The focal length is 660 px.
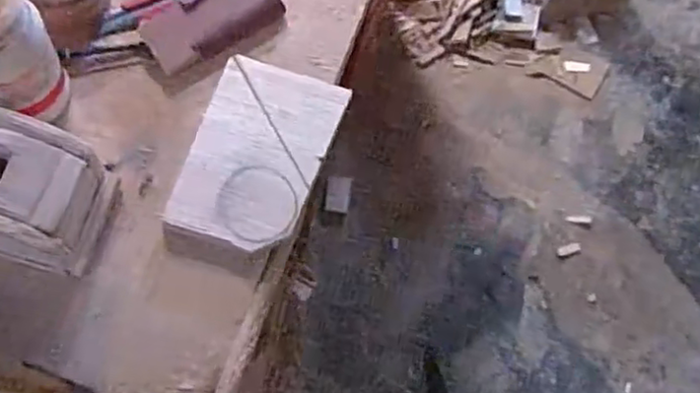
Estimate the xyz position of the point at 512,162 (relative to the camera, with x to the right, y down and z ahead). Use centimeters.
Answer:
(38.9, -8.9, 170.7)

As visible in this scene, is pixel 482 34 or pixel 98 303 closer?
pixel 98 303

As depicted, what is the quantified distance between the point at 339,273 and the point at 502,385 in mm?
417

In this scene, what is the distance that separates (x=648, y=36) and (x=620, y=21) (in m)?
0.081

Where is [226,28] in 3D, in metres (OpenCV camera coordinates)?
(-0.119, -0.160, 0.607)

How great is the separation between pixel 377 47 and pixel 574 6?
0.516 meters

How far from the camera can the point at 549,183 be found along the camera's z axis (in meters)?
1.696

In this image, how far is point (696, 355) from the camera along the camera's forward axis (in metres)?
1.567

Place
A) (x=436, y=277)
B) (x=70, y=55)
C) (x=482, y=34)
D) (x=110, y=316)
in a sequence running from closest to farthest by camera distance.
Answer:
(x=110, y=316) < (x=70, y=55) < (x=436, y=277) < (x=482, y=34)

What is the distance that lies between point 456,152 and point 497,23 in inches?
14.16

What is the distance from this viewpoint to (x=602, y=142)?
1.735 meters

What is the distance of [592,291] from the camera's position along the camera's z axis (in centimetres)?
159.0

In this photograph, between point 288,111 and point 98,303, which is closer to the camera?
point 98,303

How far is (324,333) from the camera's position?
145.8 centimetres

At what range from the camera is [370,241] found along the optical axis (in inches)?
61.91

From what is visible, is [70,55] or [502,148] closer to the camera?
[70,55]

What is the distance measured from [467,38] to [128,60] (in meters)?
1.284

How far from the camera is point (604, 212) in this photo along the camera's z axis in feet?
5.477

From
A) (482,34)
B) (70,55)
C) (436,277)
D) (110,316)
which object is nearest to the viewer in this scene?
(110,316)

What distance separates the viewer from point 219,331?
20.73 inches

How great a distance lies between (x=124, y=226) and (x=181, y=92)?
138 mm

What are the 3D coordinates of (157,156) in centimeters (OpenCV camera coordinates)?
(-17.5, -3.7, 57.2)

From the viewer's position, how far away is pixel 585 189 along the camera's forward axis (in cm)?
169.0
